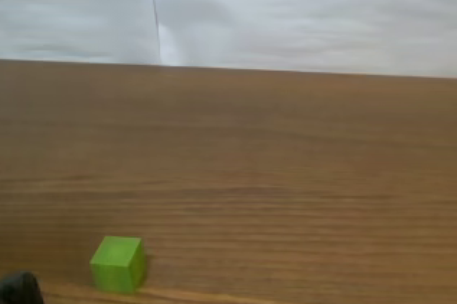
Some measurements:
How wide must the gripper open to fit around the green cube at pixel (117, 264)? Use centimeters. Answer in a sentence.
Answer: The estimated width of the green cube at pixel (117, 264) is 3.7 centimeters.
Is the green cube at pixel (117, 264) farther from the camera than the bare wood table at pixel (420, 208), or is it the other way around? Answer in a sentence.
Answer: Of the green cube at pixel (117, 264) and the bare wood table at pixel (420, 208), the camera is farther from the bare wood table.
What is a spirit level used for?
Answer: It is used to check whether a surface is level or upright.
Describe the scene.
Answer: A small green cube sits on a brown wood-grain surface, toward the lower left. Beyond the far edge of the surface is a pale, whitish background. A dark object, likely part of the gripper, shows in the bottom left corner.
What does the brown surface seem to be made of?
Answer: Wood, or something wood-grained
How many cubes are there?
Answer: There is one cube.
